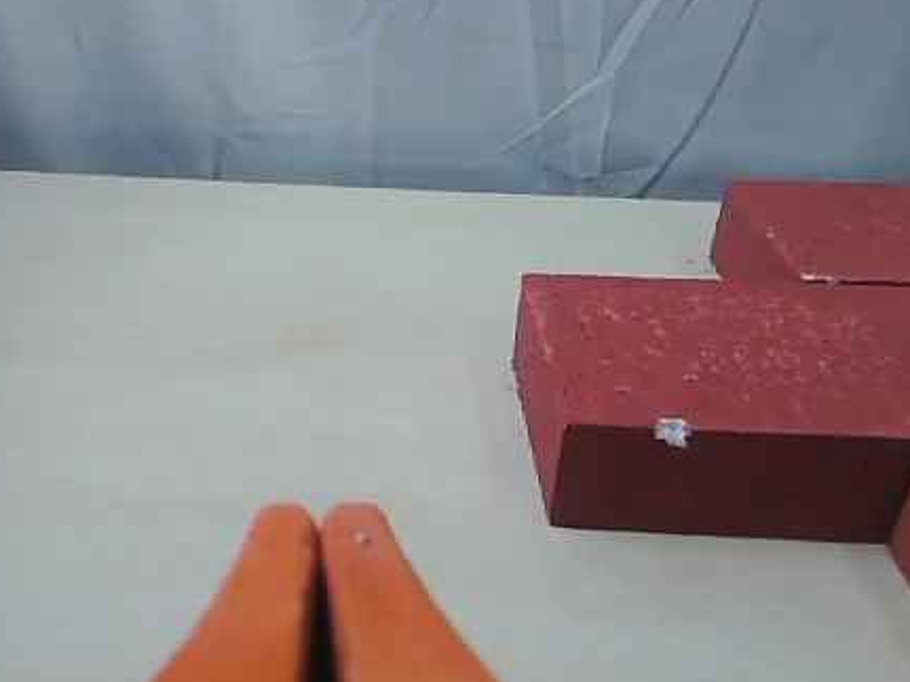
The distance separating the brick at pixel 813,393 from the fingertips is 0.339 meters.
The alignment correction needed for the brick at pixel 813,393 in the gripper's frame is 0.191 meters right and 0.099 meters down.
